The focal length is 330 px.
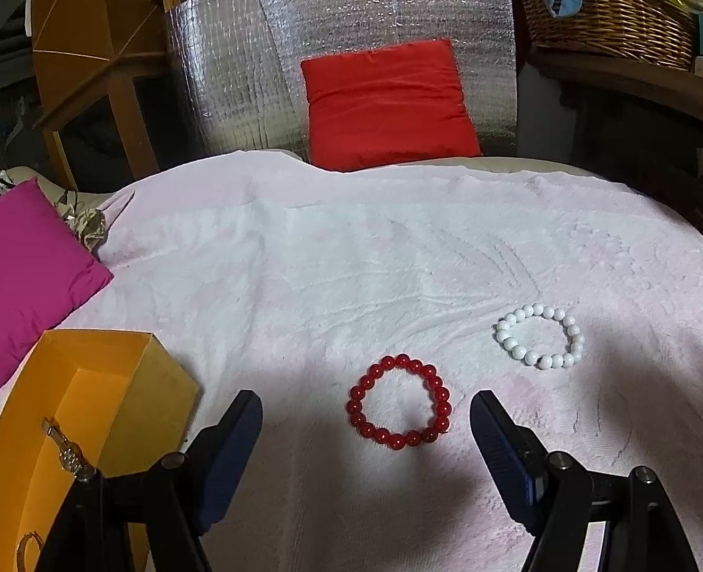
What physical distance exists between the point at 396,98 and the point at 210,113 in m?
0.578

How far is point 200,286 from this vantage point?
0.342 meters

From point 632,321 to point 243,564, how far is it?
12.74 inches

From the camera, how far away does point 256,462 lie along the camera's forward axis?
0.166 metres

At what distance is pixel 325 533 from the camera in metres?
0.128

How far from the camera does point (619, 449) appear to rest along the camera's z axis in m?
0.123

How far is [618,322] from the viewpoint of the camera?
197 mm

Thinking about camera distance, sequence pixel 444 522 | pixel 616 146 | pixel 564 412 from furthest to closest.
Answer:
pixel 616 146, pixel 564 412, pixel 444 522

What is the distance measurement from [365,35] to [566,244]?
2.611ft

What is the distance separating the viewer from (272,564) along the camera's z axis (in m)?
0.116

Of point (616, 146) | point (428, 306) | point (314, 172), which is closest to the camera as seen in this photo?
point (428, 306)

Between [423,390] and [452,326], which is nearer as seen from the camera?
[423,390]

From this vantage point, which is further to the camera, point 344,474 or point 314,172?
point 314,172

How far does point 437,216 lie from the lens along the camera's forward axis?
366 mm

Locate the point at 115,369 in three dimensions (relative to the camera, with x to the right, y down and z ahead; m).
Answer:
(-0.210, 0.069, 0.225)

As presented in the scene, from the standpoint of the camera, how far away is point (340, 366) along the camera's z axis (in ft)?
0.697

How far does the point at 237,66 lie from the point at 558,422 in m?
1.061

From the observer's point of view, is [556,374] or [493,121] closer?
[556,374]

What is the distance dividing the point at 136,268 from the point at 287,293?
0.333m

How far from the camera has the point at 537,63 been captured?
664 millimetres

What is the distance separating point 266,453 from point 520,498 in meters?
0.150

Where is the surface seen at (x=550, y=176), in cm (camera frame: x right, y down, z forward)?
(31.9, -18.4, 43.6)

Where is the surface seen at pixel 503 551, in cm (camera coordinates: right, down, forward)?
(7.2, 12.5, 10.4)
